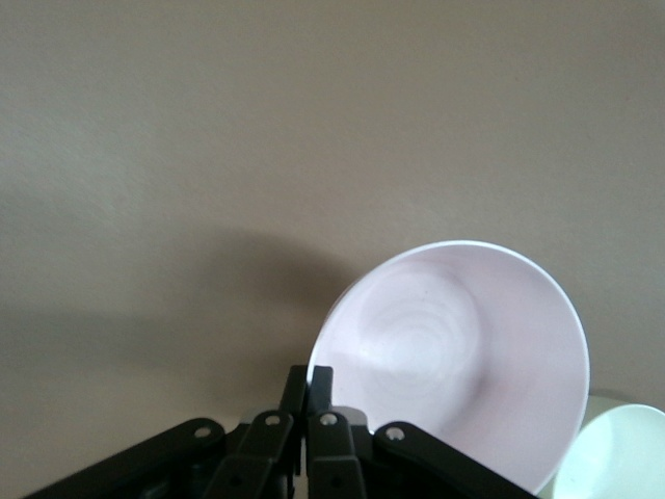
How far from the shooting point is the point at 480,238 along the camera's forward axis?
0.972ft

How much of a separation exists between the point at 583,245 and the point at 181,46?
323mm

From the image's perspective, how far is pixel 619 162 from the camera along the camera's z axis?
321 mm

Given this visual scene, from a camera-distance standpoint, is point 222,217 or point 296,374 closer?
point 296,374

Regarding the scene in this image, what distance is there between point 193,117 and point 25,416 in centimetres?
20.2

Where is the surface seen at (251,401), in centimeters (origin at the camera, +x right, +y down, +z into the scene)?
(-5.5, 9.7, 26.3)

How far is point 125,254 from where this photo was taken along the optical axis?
0.24 metres

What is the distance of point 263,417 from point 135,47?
9.12 inches

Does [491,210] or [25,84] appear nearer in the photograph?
[25,84]

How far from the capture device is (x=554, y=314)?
0.17 meters

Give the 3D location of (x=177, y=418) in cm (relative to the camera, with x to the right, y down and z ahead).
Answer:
(-10.0, 10.4, 25.3)

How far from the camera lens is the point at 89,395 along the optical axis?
0.24 meters

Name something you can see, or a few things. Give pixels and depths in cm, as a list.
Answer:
- pink bowl [463,360]: 20.5 cm

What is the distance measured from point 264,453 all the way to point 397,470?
0.04 meters

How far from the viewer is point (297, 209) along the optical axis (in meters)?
0.27

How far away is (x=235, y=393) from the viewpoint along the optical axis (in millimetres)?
260

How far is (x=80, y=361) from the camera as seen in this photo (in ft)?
0.78

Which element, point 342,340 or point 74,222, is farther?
point 74,222
